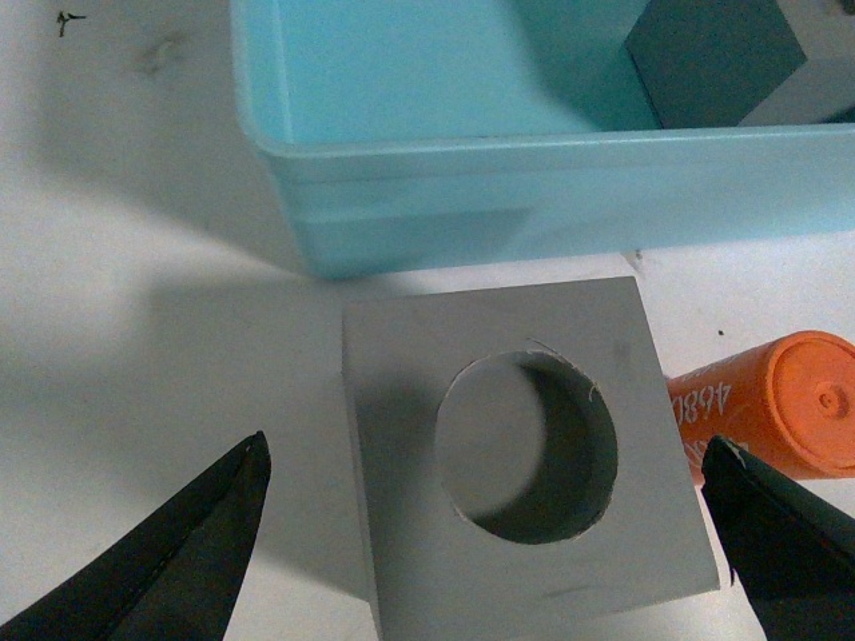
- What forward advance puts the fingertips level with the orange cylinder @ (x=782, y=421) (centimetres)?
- Approx. 4.4 cm.
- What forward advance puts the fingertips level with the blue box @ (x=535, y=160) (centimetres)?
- Approx. 7.4 cm.
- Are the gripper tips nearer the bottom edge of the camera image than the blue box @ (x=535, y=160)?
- Yes.
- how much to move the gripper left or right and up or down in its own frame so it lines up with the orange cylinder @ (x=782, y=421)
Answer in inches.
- Move the gripper 3.8 in right and 1.3 in down.
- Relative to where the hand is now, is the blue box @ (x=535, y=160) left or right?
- That's right.
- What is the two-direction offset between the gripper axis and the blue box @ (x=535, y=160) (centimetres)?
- Aligning the claw with the blue box @ (x=535, y=160) in the gripper frame takes 2.1 cm right and 3.6 cm up.
